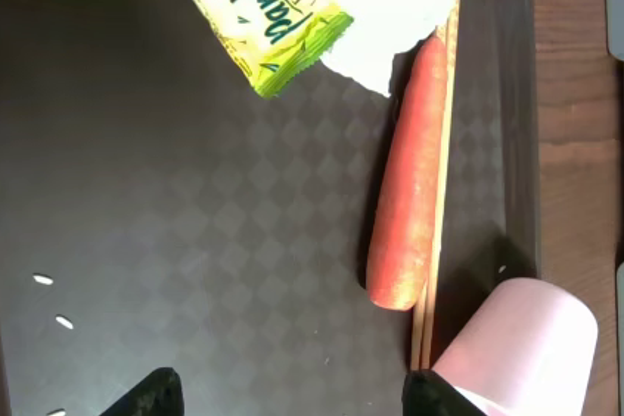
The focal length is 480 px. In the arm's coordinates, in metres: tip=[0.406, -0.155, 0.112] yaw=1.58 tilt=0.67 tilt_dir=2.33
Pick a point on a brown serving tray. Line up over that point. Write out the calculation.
Brown serving tray: pixel (151, 186)
Where the gripper would land: (153, 302)
Gap right in the image: about -0.002 m
Gap up in the image: about 0.047 m
Image right, in the arm's axes = (cos(yaw), sin(yaw)) = (cos(1.58), sin(1.58)) = (-0.009, 1.000)
Image up, in the arm's axes = (-sin(yaw), cos(yaw)) = (-1.000, -0.009)
Move = gap right * image right + gap up * image up = -0.002 * (-0.009, 1.000) + 0.047 * (-1.000, -0.009) = (-0.047, -0.002) m
Target = tip + move = (0.406, -0.155) + (-0.047, -0.002) = (0.359, -0.157) m
Length of the move = sqrt((-0.047)^2 + (-0.002)^2) = 0.047 m
Already lined up (within 0.02 m)? 0.047 >= 0.02, so no
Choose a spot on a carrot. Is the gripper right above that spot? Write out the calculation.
Carrot: pixel (403, 230)
Where the gripper would land: (153, 302)
Gap right in the image: about 0.112 m
Gap up in the image: about 0.029 m
Image right, in the arm's axes = (cos(yaw), sin(yaw)) = (cos(1.58), sin(1.58)) = (-0.009, 1.000)
Image up, in the arm's axes = (-sin(yaw), cos(yaw)) = (-1.000, -0.009)
Move = gap right * image right + gap up * image up = 0.112 * (-0.009, 1.000) + 0.029 * (-1.000, -0.009) = (-0.030, 0.112) m
Target = tip + move = (0.406, -0.155) + (-0.030, 0.112) = (0.376, -0.043) m
Length of the move = sqrt((-0.030)^2 + 0.112^2) = 0.116 m
Lined up (within 0.02 m)? 0.116 >= 0.02, so no
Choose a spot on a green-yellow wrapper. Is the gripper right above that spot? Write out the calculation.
Green-yellow wrapper: pixel (279, 22)
Where the gripper would land: (153, 302)
Gap right in the image: about 0.051 m
Gap up in the image: about 0.120 m
Image right, in the arm's axes = (cos(yaw), sin(yaw)) = (cos(1.58), sin(1.58)) = (-0.009, 1.000)
Image up, in the arm's axes = (-sin(yaw), cos(yaw)) = (-1.000, -0.009)
Move = gap right * image right + gap up * image up = 0.051 * (-0.009, 1.000) + 0.120 * (-1.000, -0.009) = (-0.120, 0.050) m
Target = tip + move = (0.406, -0.155) + (-0.120, 0.050) = (0.286, -0.105) m
Length of the move = sqrt((-0.120)^2 + 0.050^2) = 0.130 m
Lined up (within 0.02 m)? 0.130 >= 0.02, so no
